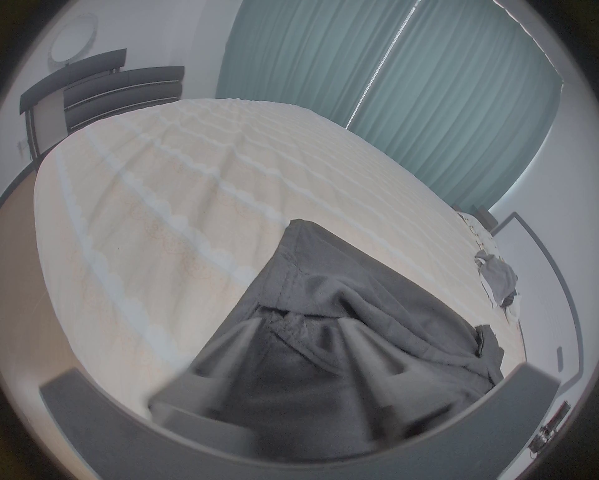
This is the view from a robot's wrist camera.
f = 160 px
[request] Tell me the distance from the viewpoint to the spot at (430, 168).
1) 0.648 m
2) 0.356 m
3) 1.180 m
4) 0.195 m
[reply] 3)
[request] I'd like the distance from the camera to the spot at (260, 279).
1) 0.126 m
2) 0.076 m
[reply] 1)
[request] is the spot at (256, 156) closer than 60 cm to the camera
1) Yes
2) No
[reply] 1)
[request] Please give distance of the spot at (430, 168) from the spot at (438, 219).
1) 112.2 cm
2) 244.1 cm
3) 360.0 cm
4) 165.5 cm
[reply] 1)
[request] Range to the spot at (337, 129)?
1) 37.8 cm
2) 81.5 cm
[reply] 2)
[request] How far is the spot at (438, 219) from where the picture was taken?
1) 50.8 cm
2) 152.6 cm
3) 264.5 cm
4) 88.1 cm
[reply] 1)
